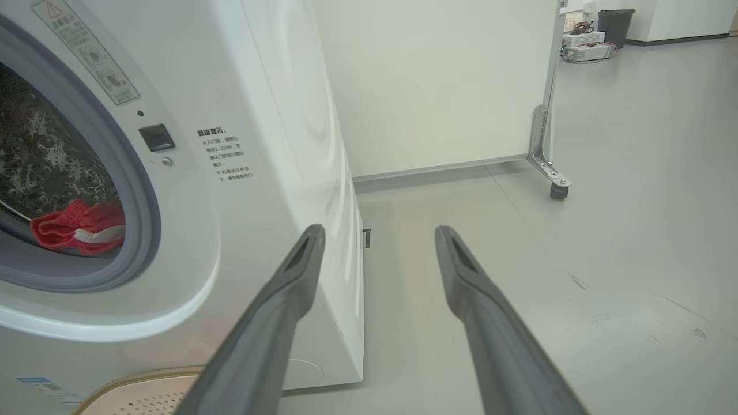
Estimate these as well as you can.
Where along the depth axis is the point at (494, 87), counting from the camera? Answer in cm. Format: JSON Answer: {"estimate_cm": 82.4}
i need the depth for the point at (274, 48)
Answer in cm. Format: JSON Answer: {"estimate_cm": 27.9}
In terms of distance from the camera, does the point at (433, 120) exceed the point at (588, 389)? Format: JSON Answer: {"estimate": true}
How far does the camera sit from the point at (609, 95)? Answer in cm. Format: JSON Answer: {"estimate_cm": 156.0}
